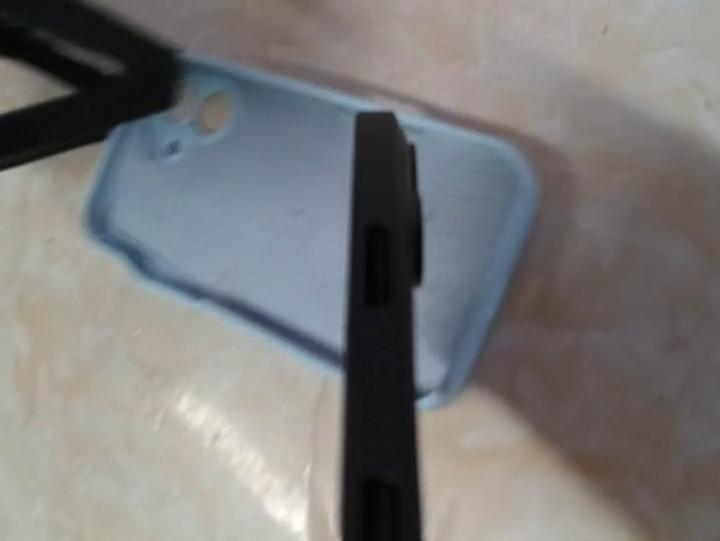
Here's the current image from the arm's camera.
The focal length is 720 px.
- Figure out the depth difference between the point at x=190, y=346 and the closer point at x=671, y=363
a. 0.033 m
b. 0.010 m
c. 0.018 m
d. 0.061 m
- d. 0.061 m
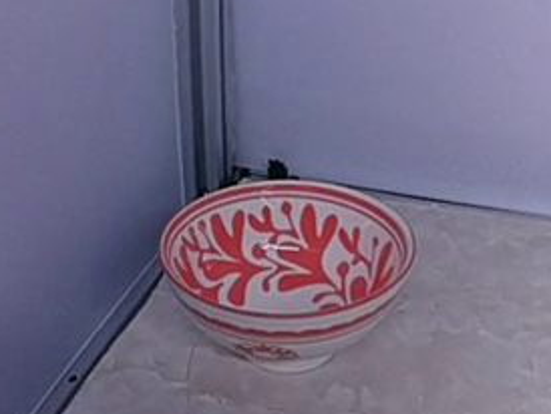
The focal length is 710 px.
- Figure out the depth difference between the point at x=246, y=161 and the closer point at x=403, y=330
a. 0.466 m
b. 0.195 m
c. 0.301 m
d. 0.721 m
- b. 0.195 m
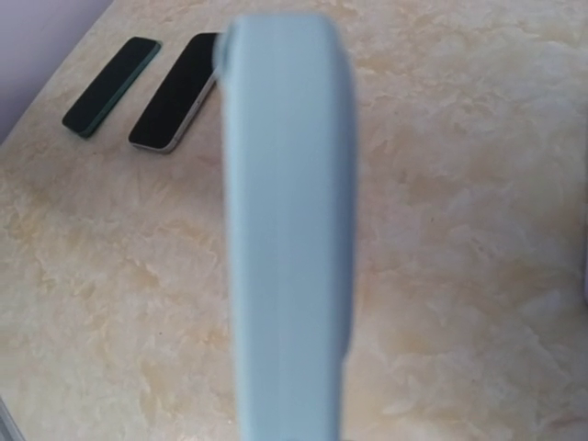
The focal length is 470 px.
- Figure out the depth difference between the point at x=45, y=194 and the closer point at x=137, y=245
a. 0.418 m
b. 0.112 m
c. 0.216 m
- b. 0.112 m
